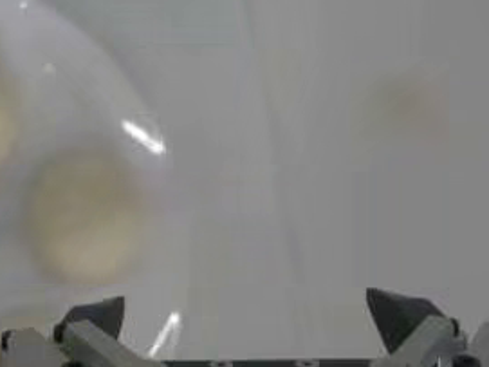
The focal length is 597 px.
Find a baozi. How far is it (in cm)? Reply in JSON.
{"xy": [86, 215], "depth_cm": 40.8}
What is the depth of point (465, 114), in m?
0.445
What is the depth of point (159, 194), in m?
0.452
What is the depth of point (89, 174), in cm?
41.4
